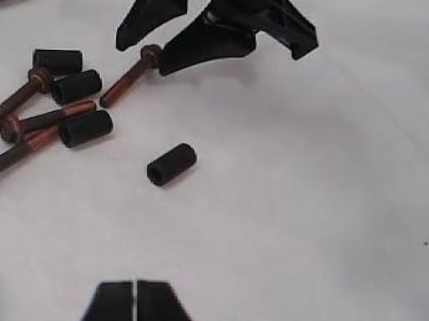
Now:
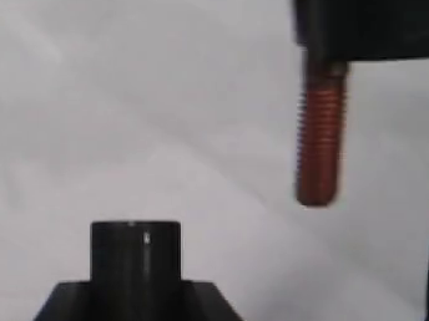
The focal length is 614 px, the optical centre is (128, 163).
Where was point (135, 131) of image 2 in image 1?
[326, 72]
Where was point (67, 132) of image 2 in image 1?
[273, 57]
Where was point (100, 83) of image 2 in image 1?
hidden
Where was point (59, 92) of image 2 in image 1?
hidden
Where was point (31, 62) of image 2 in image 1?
hidden
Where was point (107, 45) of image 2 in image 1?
[316, 13]
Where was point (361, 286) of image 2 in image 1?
out of view
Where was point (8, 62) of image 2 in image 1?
hidden
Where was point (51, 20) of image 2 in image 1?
out of view
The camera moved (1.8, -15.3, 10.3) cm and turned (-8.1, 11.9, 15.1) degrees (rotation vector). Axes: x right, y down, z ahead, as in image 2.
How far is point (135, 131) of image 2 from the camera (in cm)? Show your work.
In image 1: (326, 72)
Lens distortion: small
Corrected for the turn = (326, 72) rotated by (8.1, -11.9, -15.1) degrees = (157, -45)
Parallax in y = -45 - 131 = -176 px
Pixels from centre = -45 - 163 = -208 px
Depth = (focal length * move down - pixels from centre * move ahead) / parallax = (614 * (-15.3) - (-208) * 10.3) / (-176) = (-9394.2 - (-2142.4)) / (-176) = -7251.8 / (-176) = 41.2 cm
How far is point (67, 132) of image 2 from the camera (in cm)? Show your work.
In image 1: (273, 57)
Lens distortion: small
Corrected for the turn = (273, 57) rotated by (8.1, -11.9, -15.1) degrees = (103, -49)
Parallax in y = -49 - 132 = -181 px
Pixels from centre = -49 - 163 = -212 px
Depth = (focal length * move down - pixels from centre * move ahead) / parallax = (614 * (-15.3) - (-212) * 10.3) / (-181) = (-9394.2 - (-2183.6)) / (-181) = -7210.6 / (-181) = 39.8 cm
